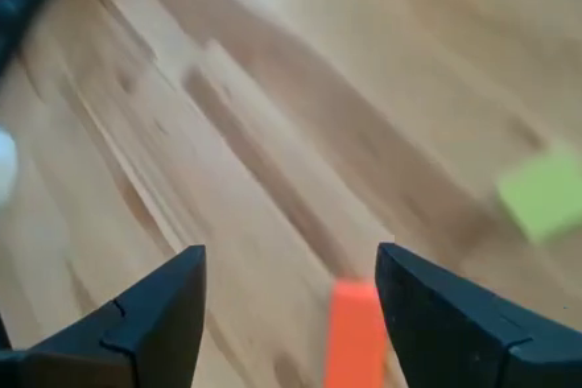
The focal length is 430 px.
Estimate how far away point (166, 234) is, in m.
0.335
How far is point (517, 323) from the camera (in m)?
0.065
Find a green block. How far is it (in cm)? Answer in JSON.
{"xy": [550, 198], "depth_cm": 18.1}
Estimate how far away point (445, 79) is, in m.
0.237
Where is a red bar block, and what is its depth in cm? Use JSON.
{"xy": [356, 347], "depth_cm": 23.4}
